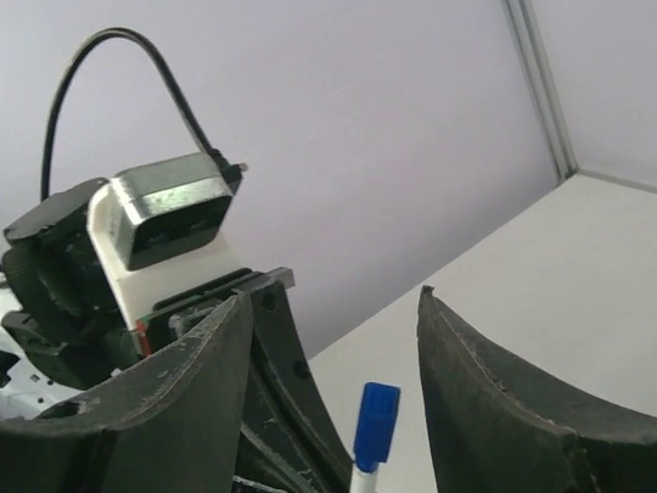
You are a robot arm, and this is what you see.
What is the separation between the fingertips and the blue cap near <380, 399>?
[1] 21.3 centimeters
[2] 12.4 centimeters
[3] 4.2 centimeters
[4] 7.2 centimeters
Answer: 3
